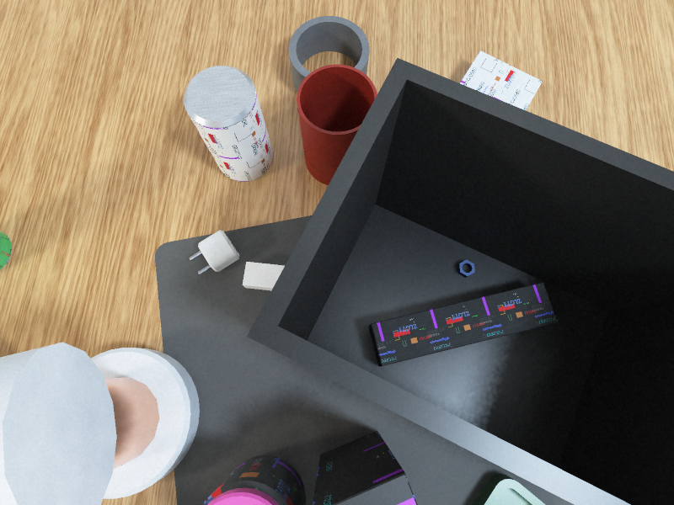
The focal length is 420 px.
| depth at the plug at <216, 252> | 442 millimeters |
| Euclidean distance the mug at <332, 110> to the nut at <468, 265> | 228 millimeters |
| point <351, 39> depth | 504 millimeters |
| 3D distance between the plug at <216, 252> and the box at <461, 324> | 260 millimeters |
